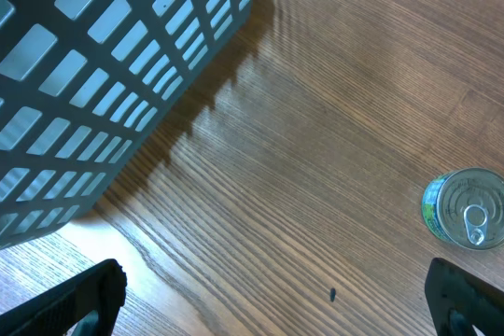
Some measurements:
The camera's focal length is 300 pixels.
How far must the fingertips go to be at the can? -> I estimate 252 mm.
